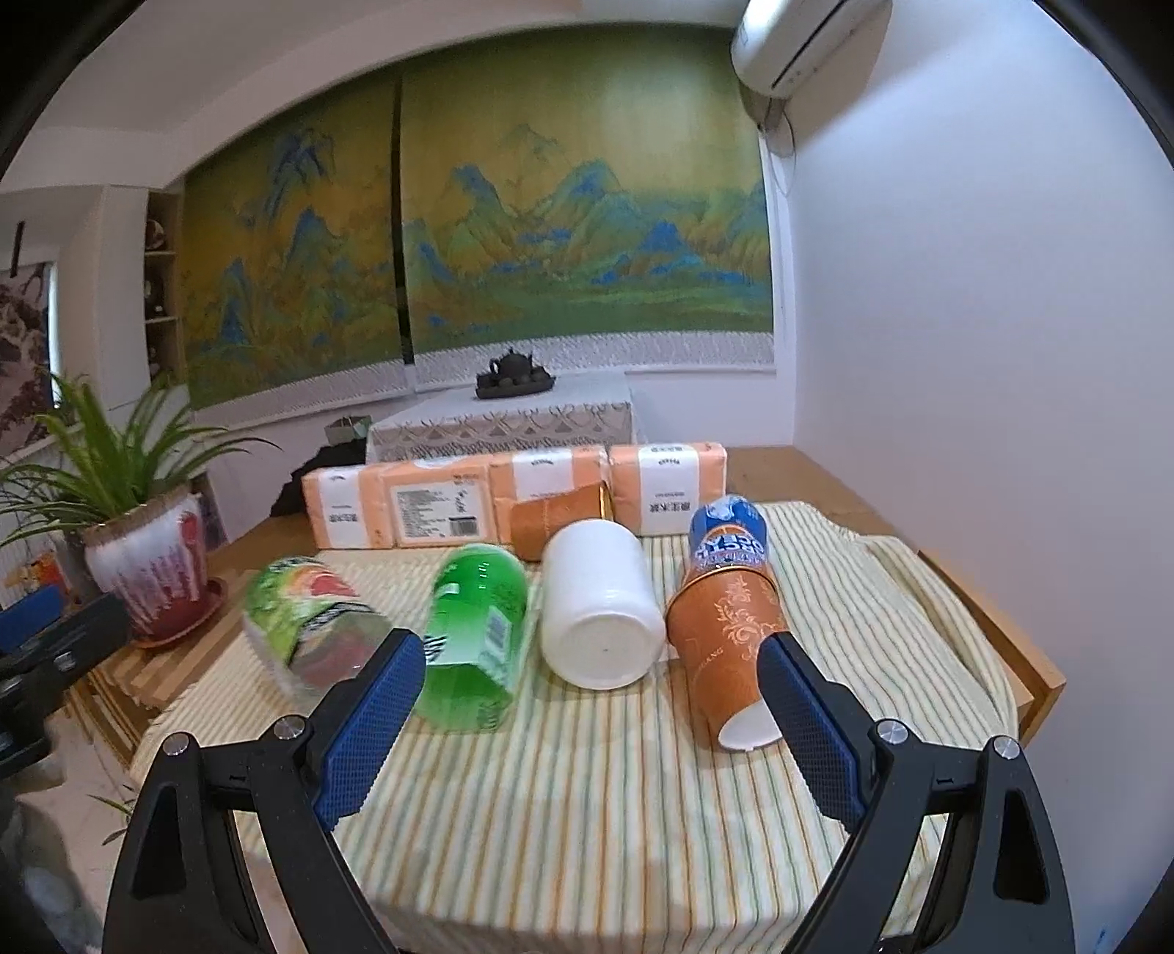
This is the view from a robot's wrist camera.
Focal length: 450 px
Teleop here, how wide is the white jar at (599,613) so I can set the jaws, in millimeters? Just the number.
69
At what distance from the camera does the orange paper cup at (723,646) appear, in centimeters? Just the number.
21.6
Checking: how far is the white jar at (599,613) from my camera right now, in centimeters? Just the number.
23.7
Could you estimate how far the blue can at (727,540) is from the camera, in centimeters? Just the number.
30.1
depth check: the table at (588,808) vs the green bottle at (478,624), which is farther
green bottle
